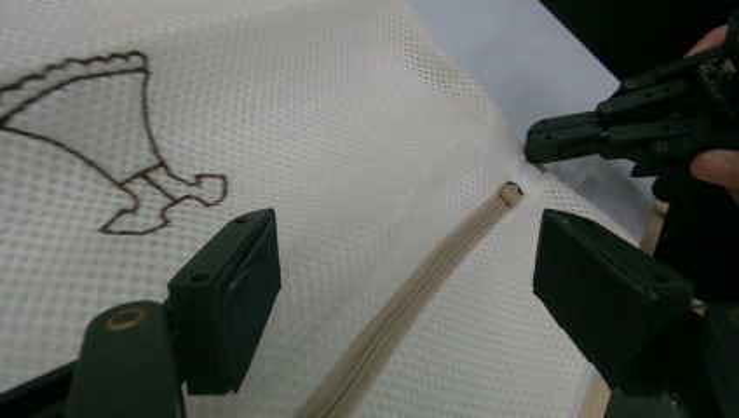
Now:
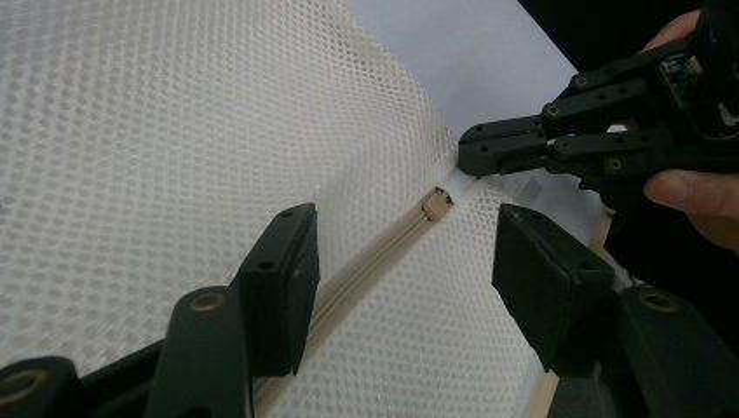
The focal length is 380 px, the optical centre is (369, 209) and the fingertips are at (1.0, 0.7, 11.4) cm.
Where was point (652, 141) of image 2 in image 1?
[694, 127]
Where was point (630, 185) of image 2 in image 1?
[677, 165]
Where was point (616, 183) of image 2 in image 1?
[664, 163]
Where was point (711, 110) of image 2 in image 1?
out of view
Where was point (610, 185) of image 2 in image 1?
[660, 165]
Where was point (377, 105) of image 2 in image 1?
[459, 112]
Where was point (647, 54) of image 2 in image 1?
[688, 59]
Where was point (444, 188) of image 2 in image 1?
[515, 182]
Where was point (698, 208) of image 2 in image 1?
[737, 181]
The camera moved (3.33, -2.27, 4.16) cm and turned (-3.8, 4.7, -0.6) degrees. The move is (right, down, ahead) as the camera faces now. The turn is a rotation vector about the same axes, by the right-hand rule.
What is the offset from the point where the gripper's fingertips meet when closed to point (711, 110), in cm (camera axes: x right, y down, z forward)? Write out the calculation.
Match in image 1: out of view, so can't triangulate
Estimated depth ≈ 15.6 cm
Right of the camera ≈ 14.2 cm
Down from the camera ≈ -4.1 cm
Offset = (right, down, depth) - fingertips = (14.2, -4.1, 15.6) - (1.0, 0.7, 11.4) = (13.2, -4.8, 4.2) cm
Between the fingers? no
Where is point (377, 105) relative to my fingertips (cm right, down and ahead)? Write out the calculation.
Match in image 1: (459, 112)
Lens distortion: small
With the camera's turn undone = (459, 112) rotated by (3.8, -4.7, 0.6) degrees = (429, 87)
Parallax in x = 429 - 377 = 52 px
Pixels from centre = 429 - 369 = 60 px
Depth = (focal length * move right - pixels from centre * move ahead) / parallax = (380 * 3.33 - 60 * 4.16) / 52 = (1265.4 - 249.6) / 52 = 1015.8 / 52 = 19.5 cm
Right of the camera = (x - centre x) * depth / focal length = (377 - 369) * 19.5 / 380 = 0.4 cm
Down from the camera = (y - centre y) * depth / focal length = (105 - 209) * 19.5 / 380 = -5.3 cm
Offset = (right, down, depth) - fingertips = (0.4, -5.3, 19.5) - (1.0, 0.7, 11.4) = (-0.6, -6.0, 8.1) cm
Between the fingers? no
